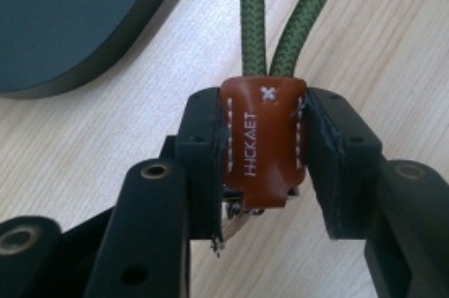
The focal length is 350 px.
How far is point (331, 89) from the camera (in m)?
0.20
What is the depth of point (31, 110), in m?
0.20
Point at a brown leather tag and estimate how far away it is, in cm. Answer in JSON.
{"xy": [265, 143], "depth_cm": 9.6}
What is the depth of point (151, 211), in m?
0.07
